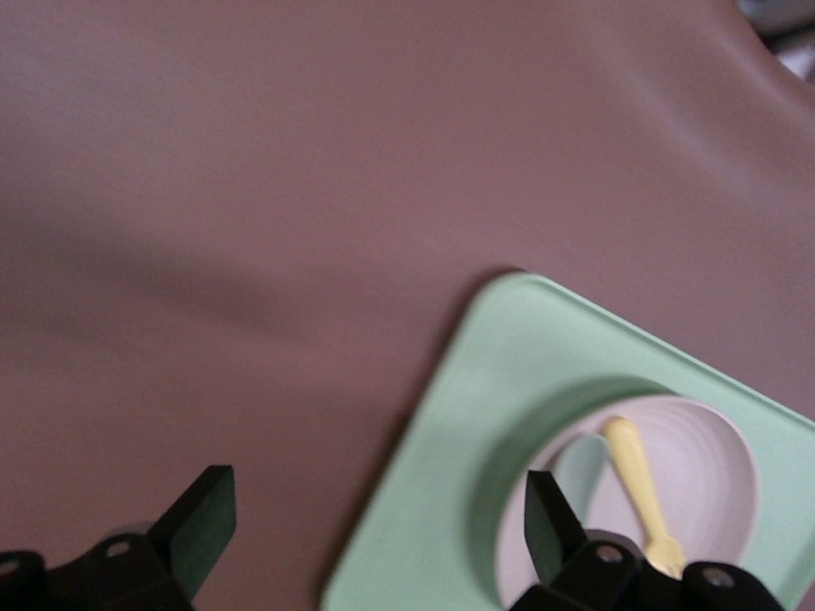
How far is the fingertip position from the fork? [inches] 11.1 in.
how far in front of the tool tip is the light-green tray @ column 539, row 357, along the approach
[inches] 5.7 in.
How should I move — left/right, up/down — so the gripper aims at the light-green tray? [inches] 3.5 in right / 0.8 in up.
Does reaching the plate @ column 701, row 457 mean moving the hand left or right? Right.
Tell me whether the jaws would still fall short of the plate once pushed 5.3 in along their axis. Yes.
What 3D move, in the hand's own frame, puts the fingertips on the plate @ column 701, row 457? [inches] 8.3 in right / 2.2 in down / 6.8 in forward.
